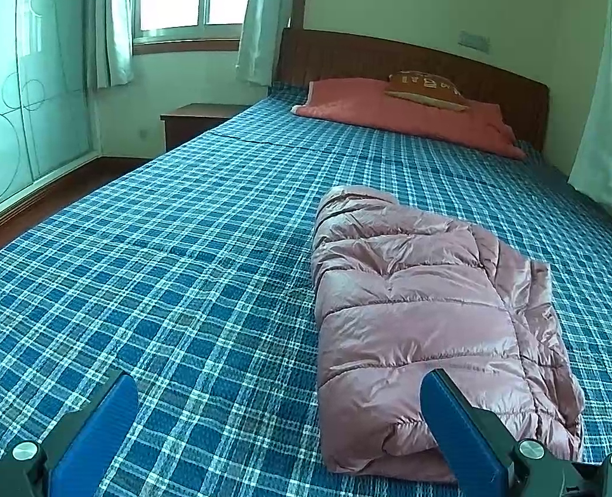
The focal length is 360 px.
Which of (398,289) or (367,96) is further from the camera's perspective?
(367,96)

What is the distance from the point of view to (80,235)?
48.1 centimetres

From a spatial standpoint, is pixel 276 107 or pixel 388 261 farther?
pixel 276 107

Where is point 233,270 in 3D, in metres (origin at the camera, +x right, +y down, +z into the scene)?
(-0.091, 0.027, 0.451)

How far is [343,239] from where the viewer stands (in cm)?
40.6

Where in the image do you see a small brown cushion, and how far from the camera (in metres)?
(427,86), 1.315 metres

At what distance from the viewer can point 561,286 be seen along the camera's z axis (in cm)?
51.7

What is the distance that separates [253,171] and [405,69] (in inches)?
46.09

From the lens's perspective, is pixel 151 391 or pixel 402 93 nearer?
pixel 151 391

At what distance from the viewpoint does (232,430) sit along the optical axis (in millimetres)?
268

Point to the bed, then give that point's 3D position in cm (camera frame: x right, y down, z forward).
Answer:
[163, 307], at (-15.9, 6.5, 37.9)

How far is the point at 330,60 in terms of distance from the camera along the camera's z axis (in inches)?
60.59

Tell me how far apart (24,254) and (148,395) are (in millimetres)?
340

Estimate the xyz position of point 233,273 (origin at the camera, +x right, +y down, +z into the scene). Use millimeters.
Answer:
(-90, 30, 446)

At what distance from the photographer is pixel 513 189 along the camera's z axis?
0.906 meters

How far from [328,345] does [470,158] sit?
1075mm

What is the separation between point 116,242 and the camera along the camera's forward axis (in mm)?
475

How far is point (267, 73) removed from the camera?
1551 mm

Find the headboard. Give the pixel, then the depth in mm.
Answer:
[398, 58], 1489 mm

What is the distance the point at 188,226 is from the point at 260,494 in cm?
40.4
